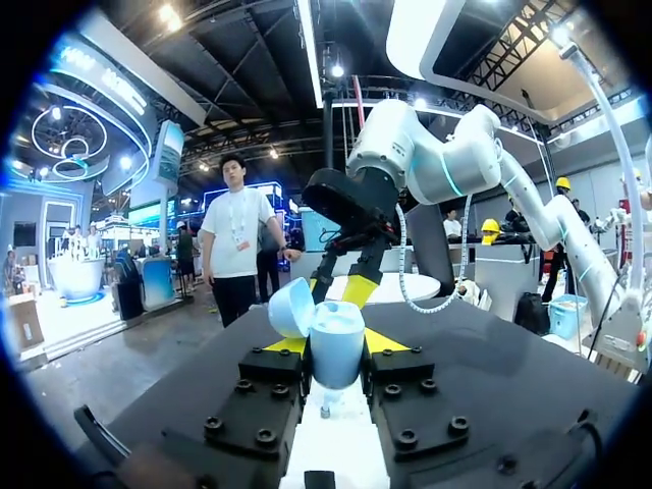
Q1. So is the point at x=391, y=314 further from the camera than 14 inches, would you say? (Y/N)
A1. Y.

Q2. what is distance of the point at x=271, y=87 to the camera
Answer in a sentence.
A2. The range from the camera to the point at x=271, y=87 is 358.4 centimeters.

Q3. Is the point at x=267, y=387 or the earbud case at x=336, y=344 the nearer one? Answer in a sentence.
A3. Between the point at x=267, y=387 and the earbud case at x=336, y=344, the lens is nearest to the point at x=267, y=387.

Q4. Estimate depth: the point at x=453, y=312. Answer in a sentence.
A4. In camera coordinates, the point at x=453, y=312 has a depth of 49.6 centimeters.

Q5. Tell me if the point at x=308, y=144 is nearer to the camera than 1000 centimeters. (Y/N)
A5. Y.

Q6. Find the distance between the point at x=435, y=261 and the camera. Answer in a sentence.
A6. The point at x=435, y=261 has a depth from the camera of 108.7 centimeters.

